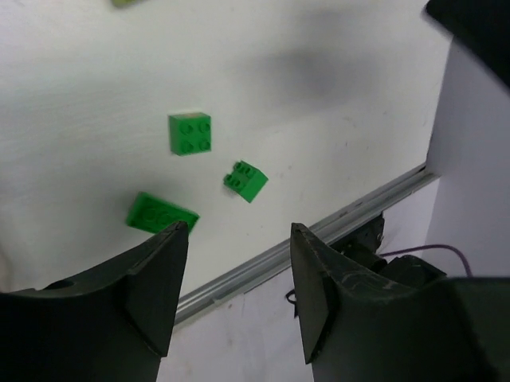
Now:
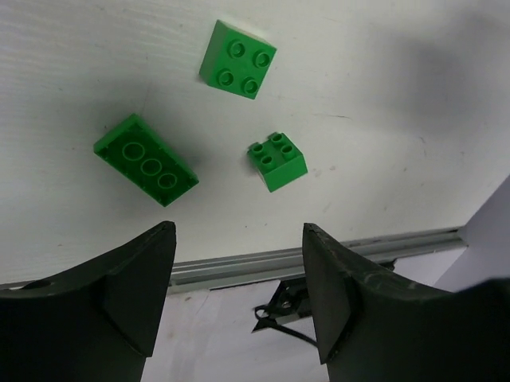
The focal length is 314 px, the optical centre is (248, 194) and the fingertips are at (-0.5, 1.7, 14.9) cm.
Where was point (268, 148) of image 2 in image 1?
[236, 175]
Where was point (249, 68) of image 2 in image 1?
[199, 135]
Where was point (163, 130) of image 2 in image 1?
[162, 194]
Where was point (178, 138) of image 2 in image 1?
[175, 194]
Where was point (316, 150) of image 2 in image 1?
[271, 160]
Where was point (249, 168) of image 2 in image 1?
[229, 193]
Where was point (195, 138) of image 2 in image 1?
[185, 190]
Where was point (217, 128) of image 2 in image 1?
[197, 177]
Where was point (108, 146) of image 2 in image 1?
[134, 218]
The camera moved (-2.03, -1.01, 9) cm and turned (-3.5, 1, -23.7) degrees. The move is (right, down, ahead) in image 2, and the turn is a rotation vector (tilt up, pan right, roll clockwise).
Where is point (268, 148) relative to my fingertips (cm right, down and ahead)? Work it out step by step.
Match in image 1: (236, 175)
Lens distortion: small
Without the rotation = (236, 175) rotated by (3.5, -1, 23.7) degrees = (243, 152)
Shift in x = 243 − 268 = -25 px
Pixels from centre = 243 − 248 = -5 px
Depth = (focal length × move right − pixels from centre × move ahead) / shift = (314 × (-2.03) − (-5) × 9) / (-25) = (-637.42 − (-45)) / (-25) = -592.42 / (-25) = 23.7 cm
Right of the camera = (x − centre x) × depth / focal length = (268 − 248) × 23.7 / 314 = 1.5 cm
Down from the camera = (y − centre y) × depth / focal length = (148 − 194) × 23.7 / 314 = -3.5 cm
From the fingertips = (right, down, depth) − fingertips = (1.5, -3.5, 23.7) − (-0.5, 1.7, 14.9) = (2.0, -5.2, 8.8) cm
Between the fingers? no
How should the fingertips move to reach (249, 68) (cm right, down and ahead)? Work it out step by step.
Match in image 1: (199, 135)
Lens distortion: small
Without the rotation = (199, 135) rotated by (3.5, -1, 23.7) degrees = (225, 99)
Shift in y = 99 − 68 = 31 px
Pixels from centre = 99 − 194 = -95 px
Depth = (focal length × move down − pixels from centre × move ahead) / shift = (314 × (-1.01) − (-95) × 9) / 31 = (-317.14 − (-855)) / 31 = 537.86 / 31 = 17.4 cm
Right of the camera = (x − centre x) × depth / focal length = (249 − 248) × 17.4 / 314 = 0.1 cm
Down from the camera = (y − centre y) × depth / focal length = (68 − 194) × 17.4 / 314 = -7.0 cm
From the fingertips = (right, down, depth) − fingertips = (0.1, -7.0, 17.4) − (-0.5, 1.7, 14.9) = (0.6, -8.7, 2.5) cm
Between the fingers? no
